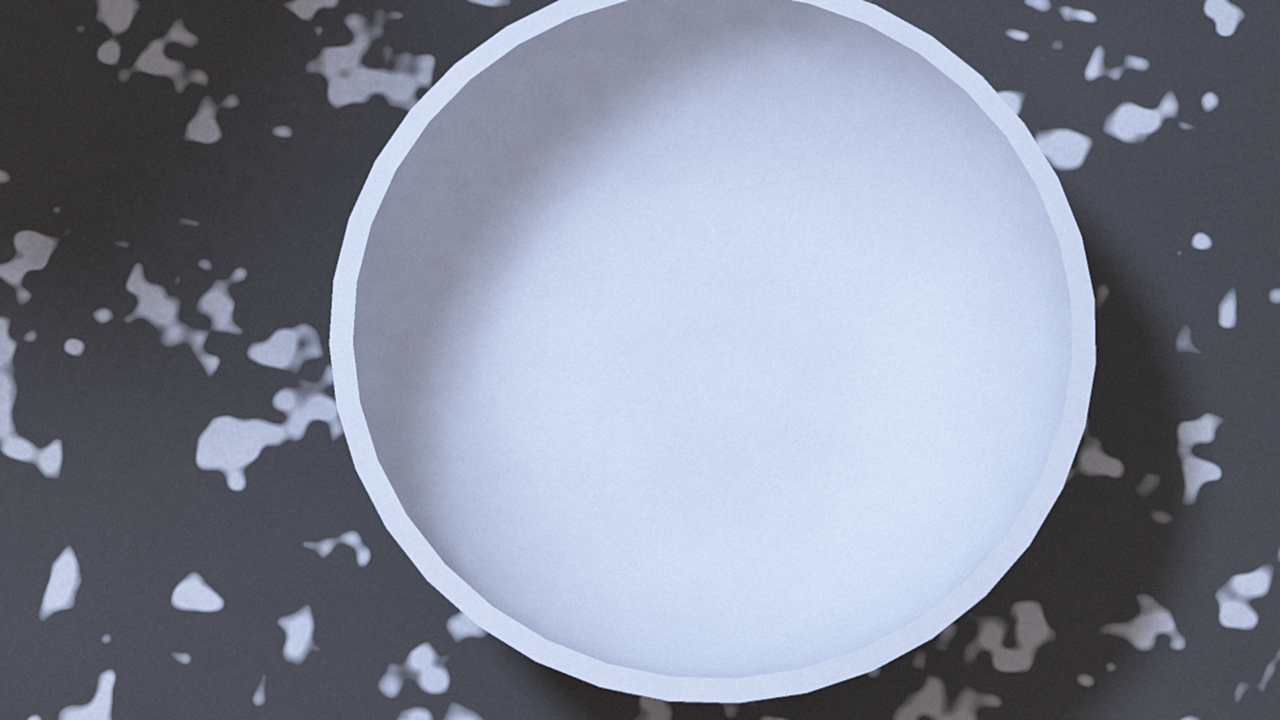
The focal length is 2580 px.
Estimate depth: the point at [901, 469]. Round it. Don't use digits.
thirty-five centimetres
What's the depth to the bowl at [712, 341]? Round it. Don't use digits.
thirty-six centimetres
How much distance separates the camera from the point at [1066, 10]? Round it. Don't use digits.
thirty-eight centimetres
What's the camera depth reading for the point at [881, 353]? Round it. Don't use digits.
thirty-six centimetres
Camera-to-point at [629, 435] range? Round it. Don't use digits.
thirty-six centimetres
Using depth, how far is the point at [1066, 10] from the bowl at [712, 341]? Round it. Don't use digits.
seven centimetres
